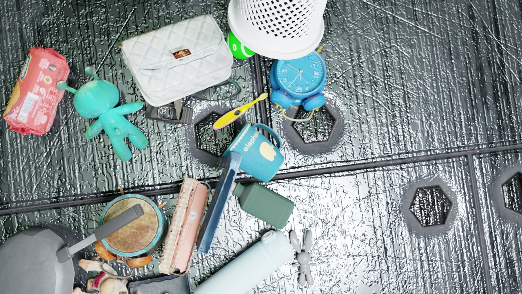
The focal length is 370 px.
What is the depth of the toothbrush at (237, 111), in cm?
77.1
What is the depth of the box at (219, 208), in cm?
70.0
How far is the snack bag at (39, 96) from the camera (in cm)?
71.8
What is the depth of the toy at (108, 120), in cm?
72.9
